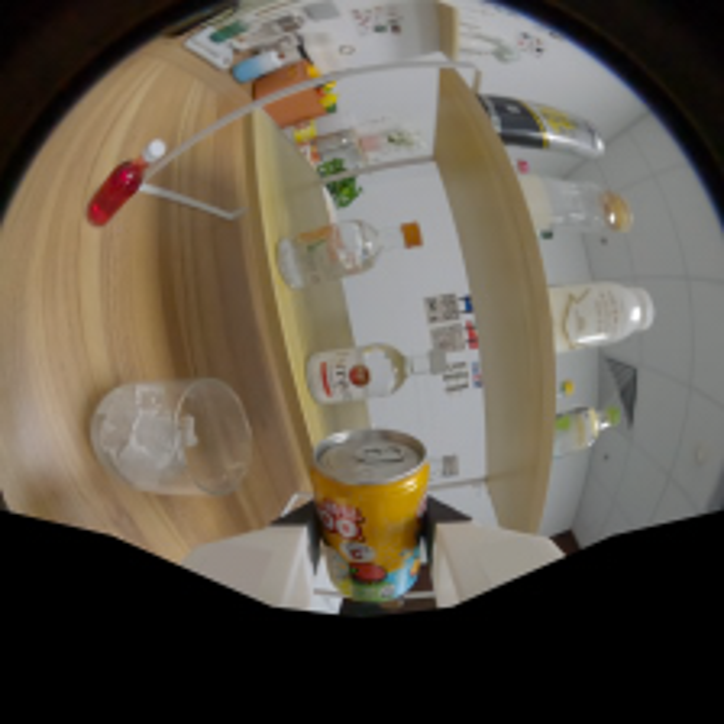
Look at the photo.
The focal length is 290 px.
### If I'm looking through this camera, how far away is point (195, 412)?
about 16.2 centimeters

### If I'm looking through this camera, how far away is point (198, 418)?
about 16.3 centimeters

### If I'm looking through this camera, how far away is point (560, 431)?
about 17.5 centimeters

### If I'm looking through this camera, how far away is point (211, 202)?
about 31.6 centimeters

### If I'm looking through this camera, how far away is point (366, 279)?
about 192.9 centimeters

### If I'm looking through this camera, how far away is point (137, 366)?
about 19.7 centimeters

